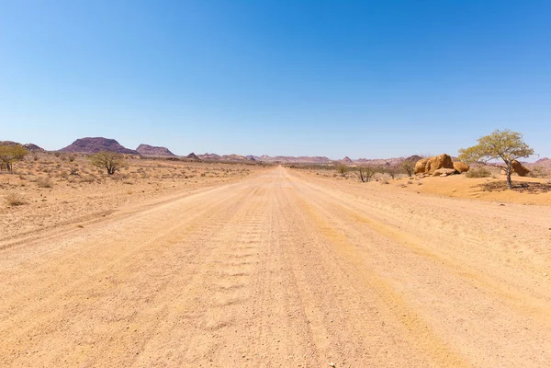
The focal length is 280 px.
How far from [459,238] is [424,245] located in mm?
1447

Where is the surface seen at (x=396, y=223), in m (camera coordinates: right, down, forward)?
(4.21, 1.36, 9.82)

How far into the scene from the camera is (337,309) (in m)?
3.87

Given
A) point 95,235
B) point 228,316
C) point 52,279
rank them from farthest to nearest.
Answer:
point 95,235
point 52,279
point 228,316

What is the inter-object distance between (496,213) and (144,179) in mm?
31009

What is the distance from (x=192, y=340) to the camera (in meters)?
3.16

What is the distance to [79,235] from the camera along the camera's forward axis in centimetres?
751

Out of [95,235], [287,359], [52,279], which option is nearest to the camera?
[287,359]

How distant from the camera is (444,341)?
3.20 meters

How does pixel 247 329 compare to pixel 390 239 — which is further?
pixel 390 239

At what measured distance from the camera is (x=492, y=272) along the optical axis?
5395 mm

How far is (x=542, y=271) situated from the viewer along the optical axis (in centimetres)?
545

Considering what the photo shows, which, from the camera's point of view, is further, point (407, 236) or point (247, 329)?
point (407, 236)

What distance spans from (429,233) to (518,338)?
5.47 meters

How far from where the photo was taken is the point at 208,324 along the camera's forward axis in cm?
349

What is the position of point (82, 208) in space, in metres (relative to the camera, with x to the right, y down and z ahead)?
(-8.32, 1.05, 12.12)

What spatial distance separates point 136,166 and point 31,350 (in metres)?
59.1

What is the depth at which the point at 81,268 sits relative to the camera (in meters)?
5.23

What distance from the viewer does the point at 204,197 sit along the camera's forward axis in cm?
1595

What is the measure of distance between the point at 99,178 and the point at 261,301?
31.7 metres

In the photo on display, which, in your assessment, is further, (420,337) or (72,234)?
(72,234)

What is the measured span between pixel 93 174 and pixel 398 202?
3349cm

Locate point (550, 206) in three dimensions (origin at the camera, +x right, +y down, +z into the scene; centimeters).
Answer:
(1490, 122, 1524)
